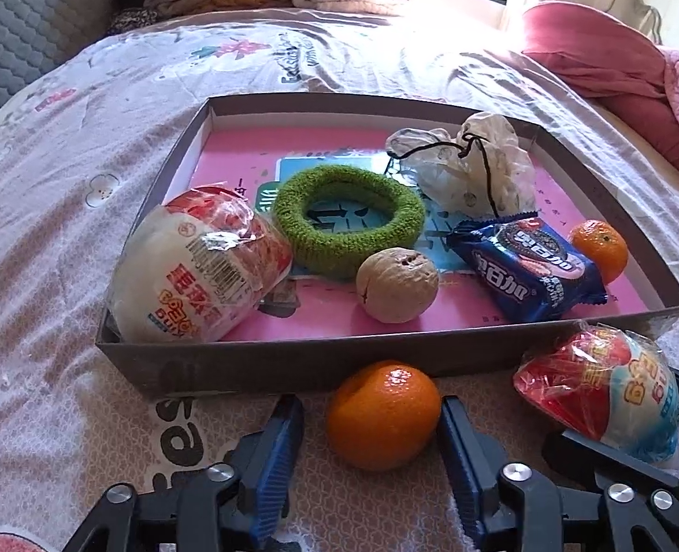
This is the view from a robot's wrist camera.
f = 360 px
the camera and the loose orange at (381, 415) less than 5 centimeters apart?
Nope.

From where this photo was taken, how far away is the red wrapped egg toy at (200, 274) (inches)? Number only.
4.2

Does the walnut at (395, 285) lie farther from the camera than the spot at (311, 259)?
Nope.

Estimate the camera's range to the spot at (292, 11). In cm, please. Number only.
64.3

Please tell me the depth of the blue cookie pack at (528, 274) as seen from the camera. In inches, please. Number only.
5.5

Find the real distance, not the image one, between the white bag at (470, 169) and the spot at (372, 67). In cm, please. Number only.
30.6

